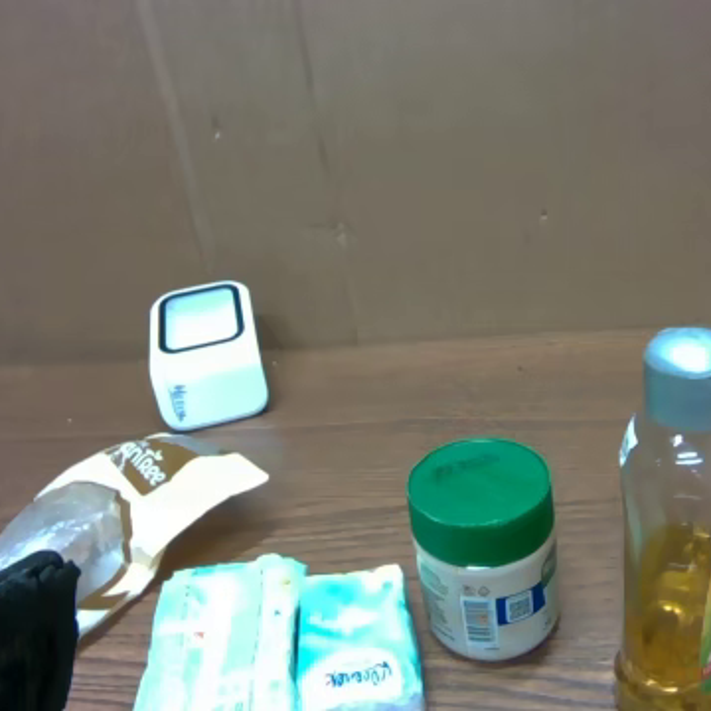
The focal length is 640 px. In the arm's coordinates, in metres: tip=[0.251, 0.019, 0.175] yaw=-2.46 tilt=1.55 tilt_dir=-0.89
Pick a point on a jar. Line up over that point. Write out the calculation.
Jar: pixel (482, 548)
Going straight down, the gripper lands: below the image
Offset right in the image ≈ 0.013 m
Offset up in the image ≈ 0.130 m
Image right, in the arm's axes = (cos(yaw), sin(yaw)) = (cos(-2.46), sin(-2.46)) = (-0.777, -0.630)
Image up, in the arm's axes = (-sin(yaw), cos(yaw)) = (0.630, -0.777)
Move = offset right · image right + offset up · image up = 0.013 · (-0.777, -0.630) + 0.130 · (0.630, -0.777) = (0.072, -0.109) m
Target = tip + move = (0.251, 0.019) + (0.072, -0.109) = (0.323, -0.090) m
Distance to move = √(0.072² + (-0.109)²) = 0.131 m
Lined up already (within 0.02 m)? 0.131 ≥ 0.02, so no
